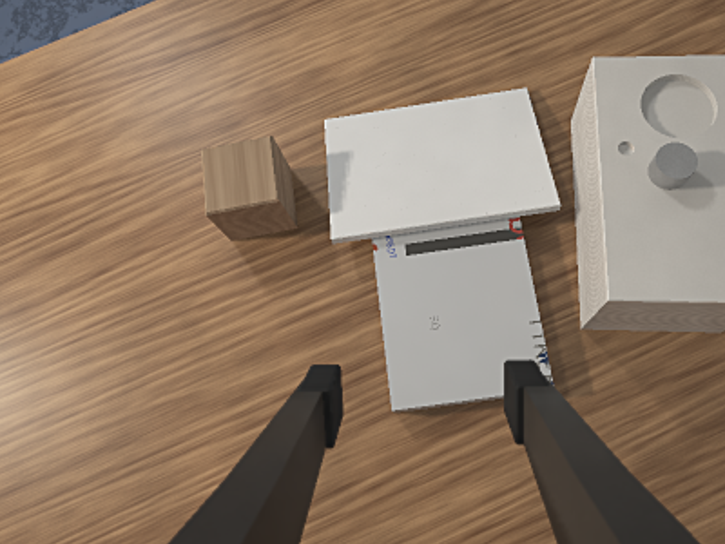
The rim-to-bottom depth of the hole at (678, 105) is 4 mm.
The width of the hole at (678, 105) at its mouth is 34 mm.
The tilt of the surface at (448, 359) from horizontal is 0°.
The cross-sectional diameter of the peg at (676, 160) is 18 mm.
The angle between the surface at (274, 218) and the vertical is 0°.
